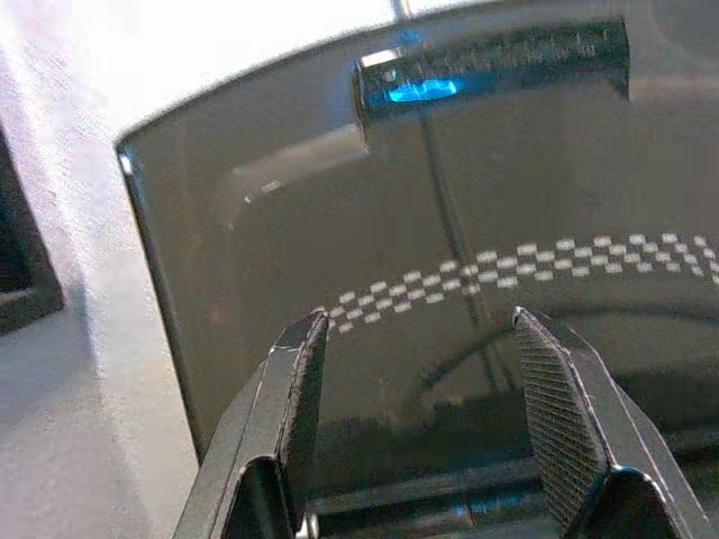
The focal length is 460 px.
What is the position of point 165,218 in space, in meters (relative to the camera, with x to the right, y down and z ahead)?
(-0.118, -0.030, 0.272)

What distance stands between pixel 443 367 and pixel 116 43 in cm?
37.7

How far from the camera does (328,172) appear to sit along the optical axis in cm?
25.7

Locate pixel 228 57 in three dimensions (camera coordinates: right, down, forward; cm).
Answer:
(-11.5, -18.0, 38.9)

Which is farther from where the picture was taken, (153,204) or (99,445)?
(99,445)

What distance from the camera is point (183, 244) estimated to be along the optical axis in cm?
27.0

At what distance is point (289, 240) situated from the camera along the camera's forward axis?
26.1 centimetres

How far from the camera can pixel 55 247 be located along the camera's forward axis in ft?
1.335

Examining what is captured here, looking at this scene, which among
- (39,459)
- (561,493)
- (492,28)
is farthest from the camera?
(39,459)

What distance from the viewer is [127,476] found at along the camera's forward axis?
45.9 centimetres

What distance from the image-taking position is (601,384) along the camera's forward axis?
0.260 feet

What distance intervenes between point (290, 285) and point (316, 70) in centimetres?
12.3

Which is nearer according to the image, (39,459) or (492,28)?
(492,28)

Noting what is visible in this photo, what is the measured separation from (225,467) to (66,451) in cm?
41.2

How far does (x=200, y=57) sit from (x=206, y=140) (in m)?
0.169

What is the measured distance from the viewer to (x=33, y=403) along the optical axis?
357 millimetres

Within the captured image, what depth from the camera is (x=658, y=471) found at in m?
0.066

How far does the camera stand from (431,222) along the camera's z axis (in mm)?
256

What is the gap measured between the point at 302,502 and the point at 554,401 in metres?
0.050

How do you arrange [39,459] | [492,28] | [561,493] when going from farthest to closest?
[39,459] → [492,28] → [561,493]

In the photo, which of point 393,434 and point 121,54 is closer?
point 393,434

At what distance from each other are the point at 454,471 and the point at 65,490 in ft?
1.063

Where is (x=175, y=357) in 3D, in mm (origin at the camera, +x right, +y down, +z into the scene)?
(-114, 54, 278)
